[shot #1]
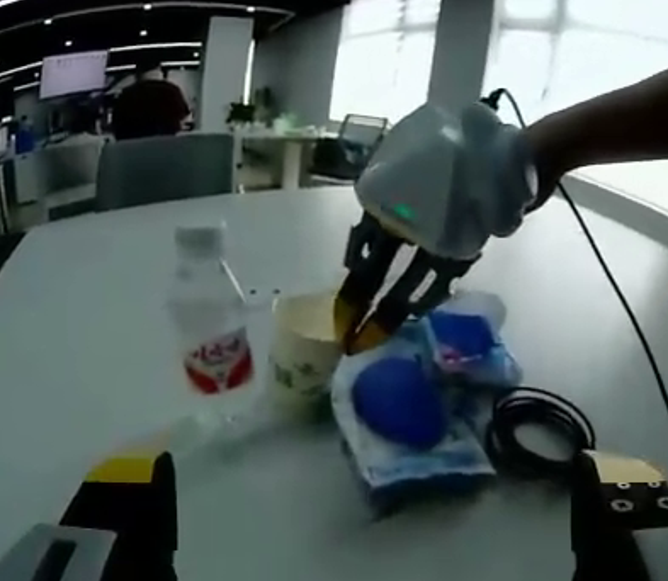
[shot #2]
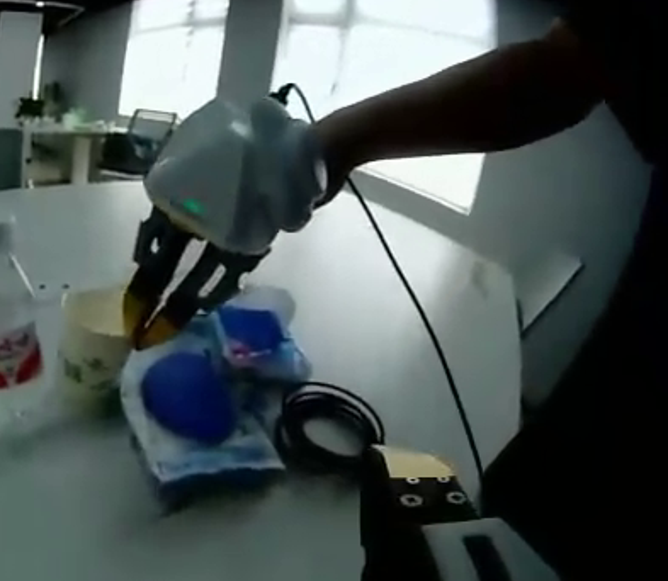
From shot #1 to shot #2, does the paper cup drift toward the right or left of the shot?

Left

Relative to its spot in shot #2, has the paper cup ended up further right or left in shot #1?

Right

